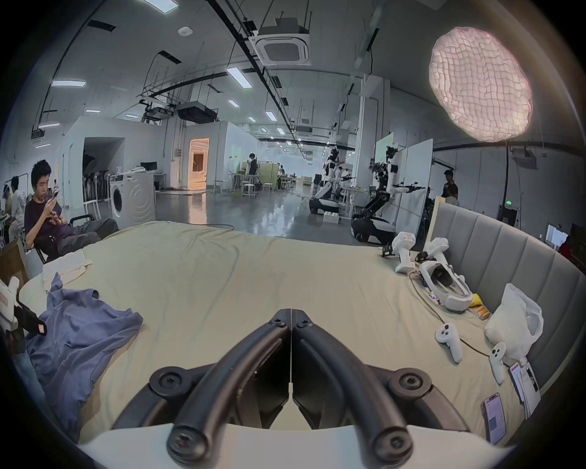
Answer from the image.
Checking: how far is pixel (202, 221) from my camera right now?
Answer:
~2769 mm
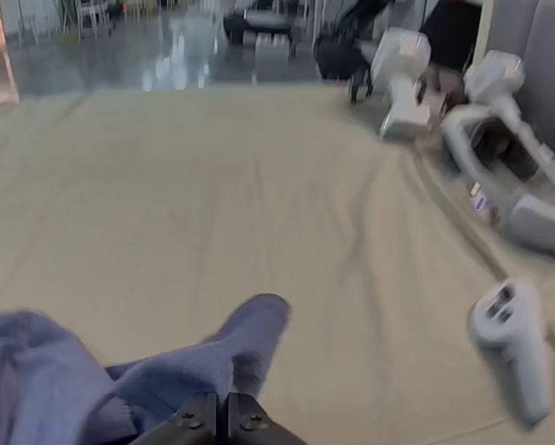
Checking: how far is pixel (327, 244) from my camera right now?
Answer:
~365 mm
